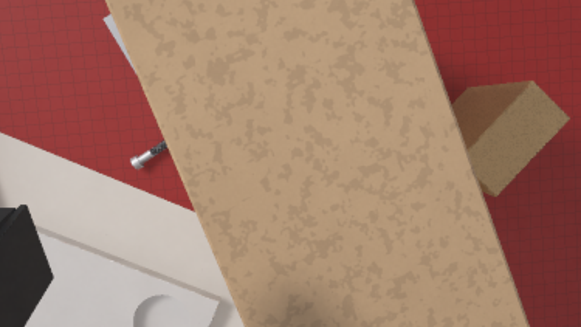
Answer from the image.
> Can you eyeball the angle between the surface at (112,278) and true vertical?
Roughly 90 deg.
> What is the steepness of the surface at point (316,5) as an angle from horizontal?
Roughly 0 deg.
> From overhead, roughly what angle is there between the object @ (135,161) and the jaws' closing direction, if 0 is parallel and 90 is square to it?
Roughly 33 deg.
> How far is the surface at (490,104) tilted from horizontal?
Roughly 90 deg.
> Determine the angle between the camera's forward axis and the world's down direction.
Roughly 6 deg.
